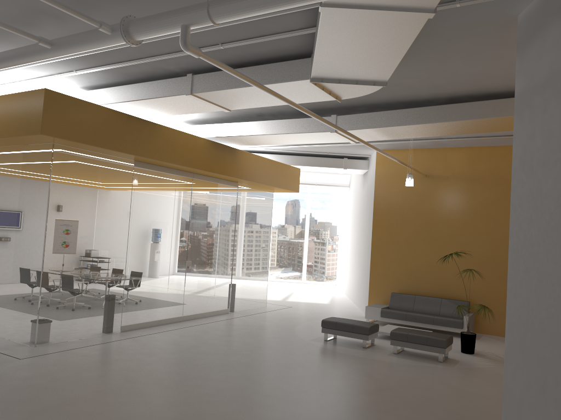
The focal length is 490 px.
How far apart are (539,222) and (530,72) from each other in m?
1.51

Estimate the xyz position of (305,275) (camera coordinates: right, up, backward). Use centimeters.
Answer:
(108, -283, -2102)

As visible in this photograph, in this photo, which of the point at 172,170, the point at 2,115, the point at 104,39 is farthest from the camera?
the point at 172,170

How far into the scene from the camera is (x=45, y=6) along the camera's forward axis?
5.64 m

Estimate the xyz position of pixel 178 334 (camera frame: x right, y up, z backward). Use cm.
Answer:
(-194, -239, -928)

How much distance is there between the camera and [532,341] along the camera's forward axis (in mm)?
4408

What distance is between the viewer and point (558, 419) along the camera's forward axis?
12.9ft

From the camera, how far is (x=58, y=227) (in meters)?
8.01

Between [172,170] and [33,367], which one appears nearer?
[33,367]

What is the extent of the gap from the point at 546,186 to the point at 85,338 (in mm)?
7538

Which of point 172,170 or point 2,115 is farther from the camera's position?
point 172,170

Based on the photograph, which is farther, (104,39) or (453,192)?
(453,192)

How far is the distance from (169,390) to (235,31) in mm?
4545

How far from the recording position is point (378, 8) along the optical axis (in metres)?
4.33

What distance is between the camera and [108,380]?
632 centimetres

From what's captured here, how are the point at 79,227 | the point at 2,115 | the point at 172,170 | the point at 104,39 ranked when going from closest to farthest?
the point at 104,39 < the point at 2,115 < the point at 79,227 < the point at 172,170

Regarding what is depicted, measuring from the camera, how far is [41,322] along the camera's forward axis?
7.79 meters

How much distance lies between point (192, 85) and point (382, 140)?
5.90 meters

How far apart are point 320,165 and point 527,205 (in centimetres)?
985

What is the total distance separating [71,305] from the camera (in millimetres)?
8263

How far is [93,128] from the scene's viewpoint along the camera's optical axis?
795 cm

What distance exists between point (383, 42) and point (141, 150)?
207 inches

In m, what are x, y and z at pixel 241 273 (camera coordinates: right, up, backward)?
(-1.01, -1.63, -12.52)
